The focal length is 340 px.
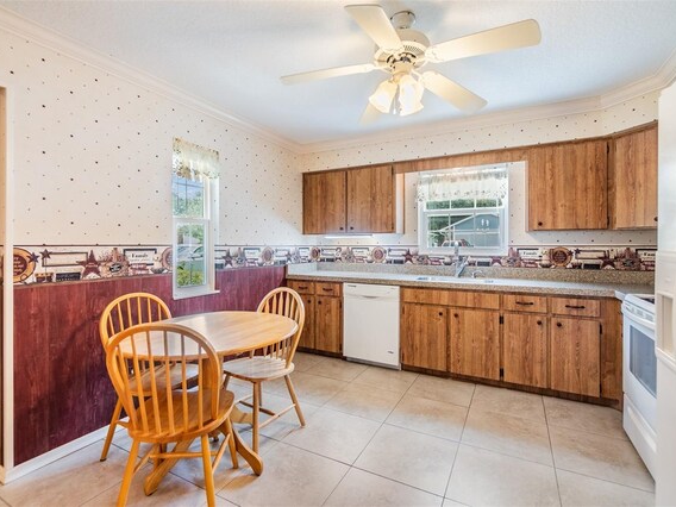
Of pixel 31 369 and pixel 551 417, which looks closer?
pixel 31 369

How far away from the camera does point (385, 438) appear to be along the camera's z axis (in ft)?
7.34

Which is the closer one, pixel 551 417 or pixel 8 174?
pixel 8 174

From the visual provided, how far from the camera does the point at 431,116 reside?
3.38m

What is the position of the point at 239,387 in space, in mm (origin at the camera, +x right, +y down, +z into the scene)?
(-896, 1229, 3117)

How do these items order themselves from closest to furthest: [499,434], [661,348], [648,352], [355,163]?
[661,348] → [648,352] → [499,434] → [355,163]

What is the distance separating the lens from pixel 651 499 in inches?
64.6

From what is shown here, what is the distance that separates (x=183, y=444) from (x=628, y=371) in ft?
9.45

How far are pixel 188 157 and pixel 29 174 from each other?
3.76 feet

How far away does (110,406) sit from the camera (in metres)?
2.40

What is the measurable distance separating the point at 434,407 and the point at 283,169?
311 cm

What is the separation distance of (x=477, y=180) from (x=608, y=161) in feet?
3.62

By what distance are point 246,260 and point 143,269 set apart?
1.13m

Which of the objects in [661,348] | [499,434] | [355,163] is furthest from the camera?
[355,163]

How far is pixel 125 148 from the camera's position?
2.53m

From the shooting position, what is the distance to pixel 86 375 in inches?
89.3

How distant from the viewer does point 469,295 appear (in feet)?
10.1

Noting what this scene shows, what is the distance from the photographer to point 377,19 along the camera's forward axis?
4.90ft

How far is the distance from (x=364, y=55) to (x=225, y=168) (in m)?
1.77

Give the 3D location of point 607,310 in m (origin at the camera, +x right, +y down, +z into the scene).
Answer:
(2.11, 0.44, 2.56)

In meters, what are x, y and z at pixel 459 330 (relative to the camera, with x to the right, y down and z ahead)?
(1.15, 0.72, 3.11)

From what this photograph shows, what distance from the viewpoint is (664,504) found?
1195 millimetres

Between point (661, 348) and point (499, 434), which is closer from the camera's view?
point (661, 348)
